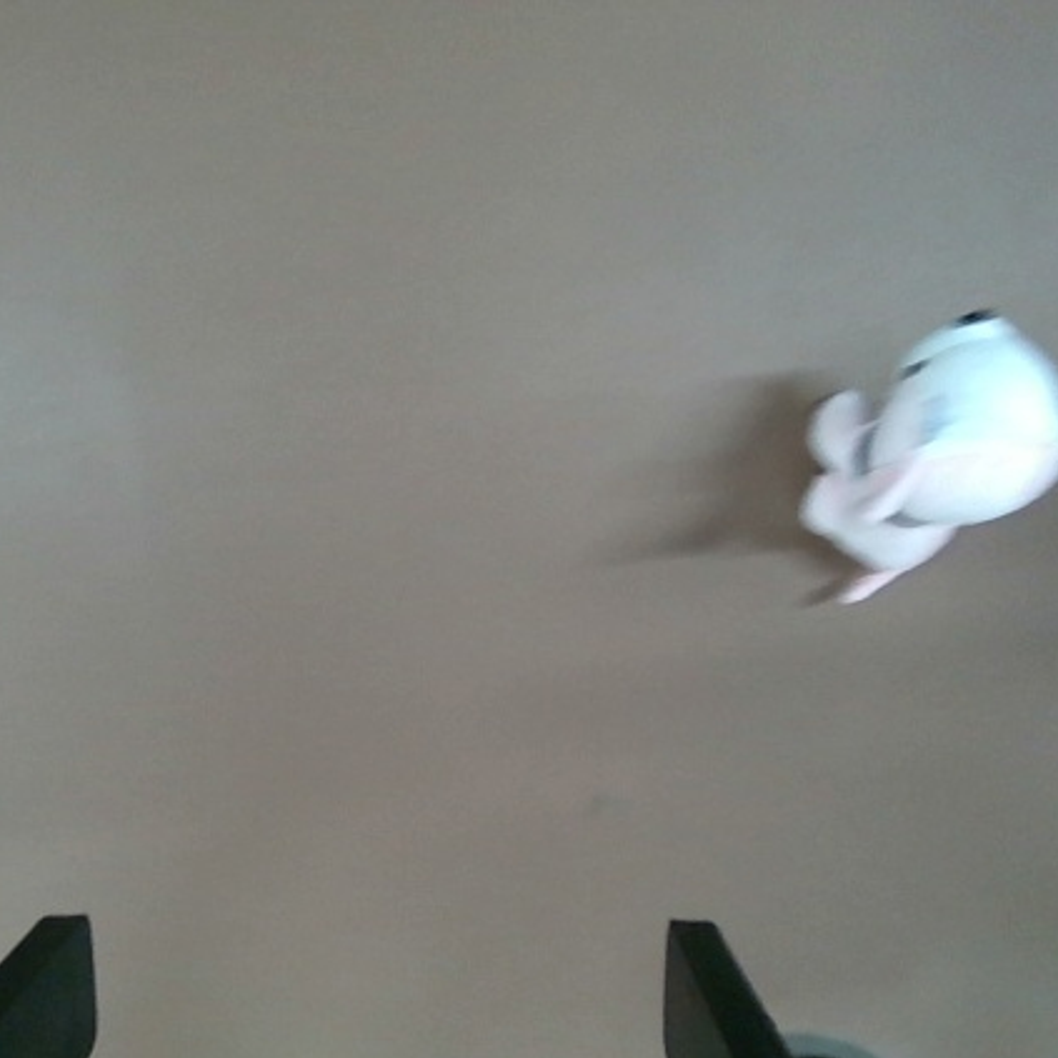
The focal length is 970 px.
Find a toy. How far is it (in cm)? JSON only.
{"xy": [979, 426], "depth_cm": 50.1}
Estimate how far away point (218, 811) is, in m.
0.661
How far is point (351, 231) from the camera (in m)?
0.610
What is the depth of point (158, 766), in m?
0.651
